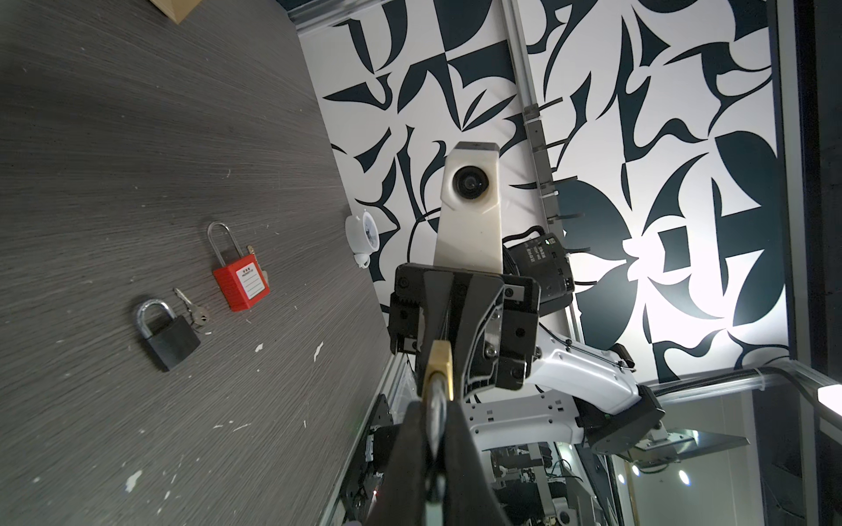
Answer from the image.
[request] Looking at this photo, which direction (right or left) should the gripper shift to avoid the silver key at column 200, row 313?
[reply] Right
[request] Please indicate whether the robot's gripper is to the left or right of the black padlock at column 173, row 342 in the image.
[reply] Right
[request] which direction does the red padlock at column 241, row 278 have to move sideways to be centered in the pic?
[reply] Right
